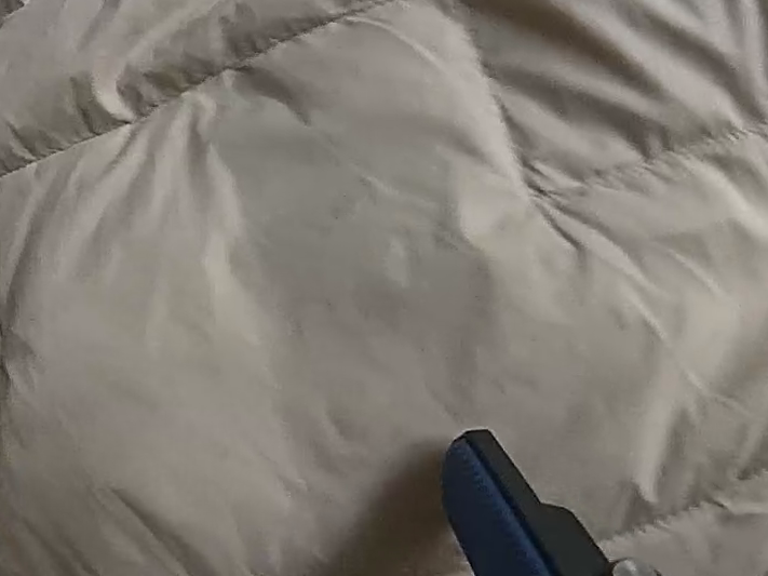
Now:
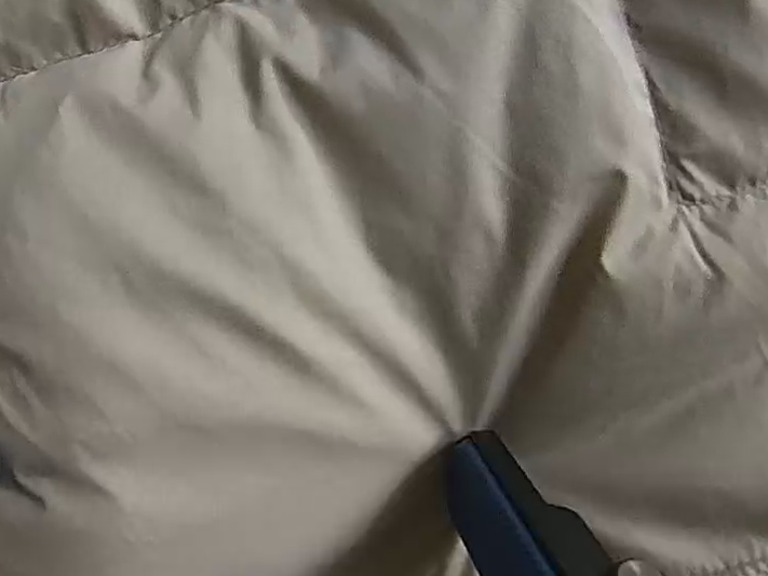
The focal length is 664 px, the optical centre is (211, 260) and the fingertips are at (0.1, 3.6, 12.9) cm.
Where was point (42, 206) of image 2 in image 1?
[57, 245]
